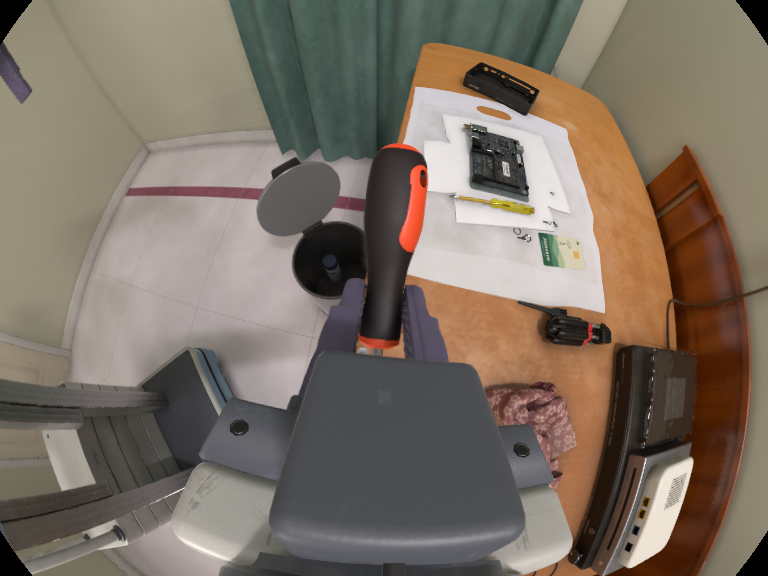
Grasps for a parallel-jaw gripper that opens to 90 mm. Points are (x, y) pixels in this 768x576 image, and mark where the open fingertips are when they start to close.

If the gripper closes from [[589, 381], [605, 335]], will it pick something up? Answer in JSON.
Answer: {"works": false, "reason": "slips"}

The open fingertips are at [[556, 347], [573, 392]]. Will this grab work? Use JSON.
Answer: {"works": false, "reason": "finger_hits_object"}

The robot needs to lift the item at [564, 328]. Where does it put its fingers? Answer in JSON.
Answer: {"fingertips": [[571, 355], [573, 317]]}

